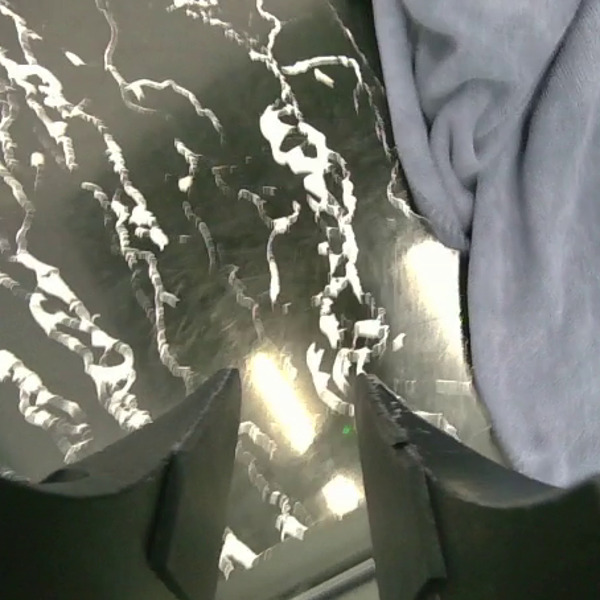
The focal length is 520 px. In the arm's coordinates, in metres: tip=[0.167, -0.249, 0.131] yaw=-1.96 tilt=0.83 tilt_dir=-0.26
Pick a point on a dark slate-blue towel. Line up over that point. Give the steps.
Dark slate-blue towel: at (558, 124)
Where the gripper would land: (330, 349)
Error right in the picture: about 0.102 m
Error up in the picture: about 0.105 m
Picture right, in the arm's axes = (cos(yaw), sin(yaw)) = (cos(-1.96), sin(-1.96)) = (-0.379, -0.925)
Picture up, in the arm's axes = (-sin(yaw), cos(yaw)) = (0.925, -0.379)
Move = error right * picture right + error up * picture up = 0.102 * (-0.379, -0.925) + 0.105 * (0.925, -0.379) = (0.058, -0.134) m
New position = tip + move = (0.167, -0.249) + (0.058, -0.134) = (0.225, -0.383) m
Distance to move = sqrt(0.058^2 + (-0.134)^2) = 0.146 m
Already lined up (within 0.02 m)? 0.146 >= 0.02, so no
